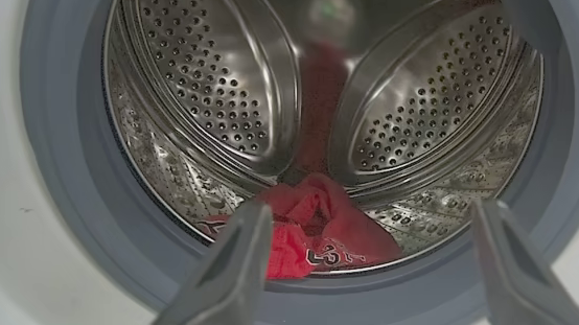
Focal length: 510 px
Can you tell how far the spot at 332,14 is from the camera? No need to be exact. approx. 64 cm
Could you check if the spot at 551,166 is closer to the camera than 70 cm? yes
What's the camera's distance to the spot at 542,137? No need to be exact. approx. 34 cm
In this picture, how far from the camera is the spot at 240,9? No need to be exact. approx. 64 cm
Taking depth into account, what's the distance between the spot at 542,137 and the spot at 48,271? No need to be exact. approx. 34 cm
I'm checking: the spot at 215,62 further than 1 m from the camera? no
